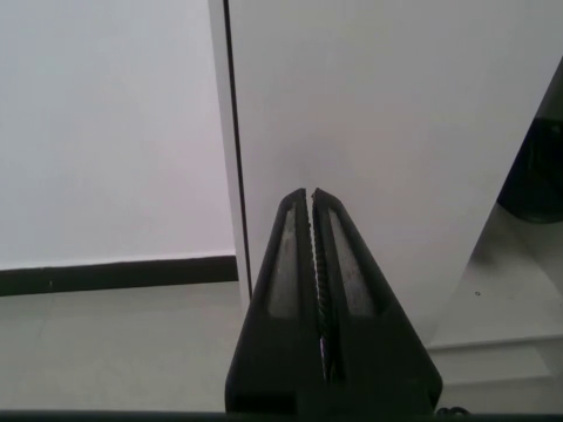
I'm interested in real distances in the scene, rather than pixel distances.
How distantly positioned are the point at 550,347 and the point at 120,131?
71.2cm

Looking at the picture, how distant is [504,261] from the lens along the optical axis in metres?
0.606

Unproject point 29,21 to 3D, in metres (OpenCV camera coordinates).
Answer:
(-0.293, -0.220, 0.443)

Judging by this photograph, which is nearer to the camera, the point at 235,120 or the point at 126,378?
the point at 235,120

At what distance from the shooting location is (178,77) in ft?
1.625

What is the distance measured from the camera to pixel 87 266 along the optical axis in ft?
2.228

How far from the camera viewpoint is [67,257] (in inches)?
26.30

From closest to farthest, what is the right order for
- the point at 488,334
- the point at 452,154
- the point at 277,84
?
the point at 277,84 → the point at 452,154 → the point at 488,334

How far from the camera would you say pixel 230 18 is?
0.709ft

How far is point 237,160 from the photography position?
0.895 ft

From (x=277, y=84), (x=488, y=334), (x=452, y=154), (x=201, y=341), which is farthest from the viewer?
(x=201, y=341)

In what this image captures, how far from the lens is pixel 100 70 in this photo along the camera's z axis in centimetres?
48.2

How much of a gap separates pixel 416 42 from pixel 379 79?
0.100ft

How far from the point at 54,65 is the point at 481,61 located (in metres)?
0.476

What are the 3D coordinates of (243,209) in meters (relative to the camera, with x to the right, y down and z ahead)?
(-0.031, -0.001, 0.303)

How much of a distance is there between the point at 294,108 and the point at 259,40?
0.049 meters

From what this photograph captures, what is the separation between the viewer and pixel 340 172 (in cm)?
29.7

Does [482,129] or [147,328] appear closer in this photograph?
[482,129]

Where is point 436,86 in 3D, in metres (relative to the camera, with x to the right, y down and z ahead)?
(0.105, -0.085, 0.262)

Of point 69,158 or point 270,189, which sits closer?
point 270,189

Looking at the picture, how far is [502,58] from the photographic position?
0.839 ft

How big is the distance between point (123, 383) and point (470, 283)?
55.5 cm

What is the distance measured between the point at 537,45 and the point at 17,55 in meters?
0.540
